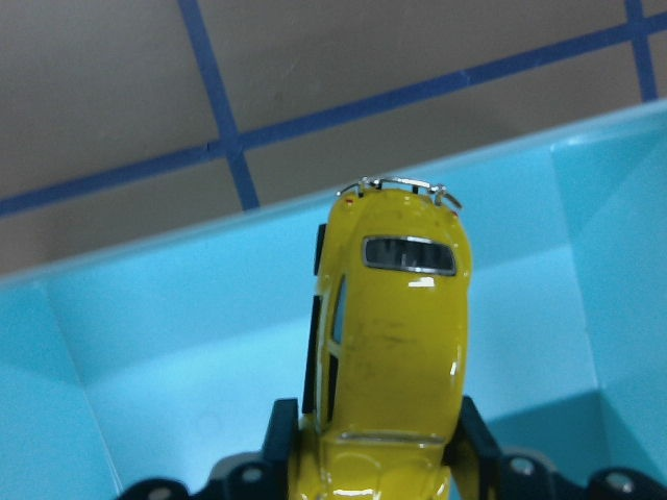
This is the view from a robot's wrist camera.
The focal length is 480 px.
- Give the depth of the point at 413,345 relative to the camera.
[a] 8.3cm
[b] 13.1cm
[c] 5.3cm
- [b] 13.1cm
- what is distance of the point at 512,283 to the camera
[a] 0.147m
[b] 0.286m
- [b] 0.286m
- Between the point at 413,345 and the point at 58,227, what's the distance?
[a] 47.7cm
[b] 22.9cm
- [b] 22.9cm
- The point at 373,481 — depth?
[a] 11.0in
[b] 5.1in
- [b] 5.1in
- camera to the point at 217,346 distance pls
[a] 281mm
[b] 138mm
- [a] 281mm
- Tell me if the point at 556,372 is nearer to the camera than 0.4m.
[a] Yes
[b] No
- [a] Yes
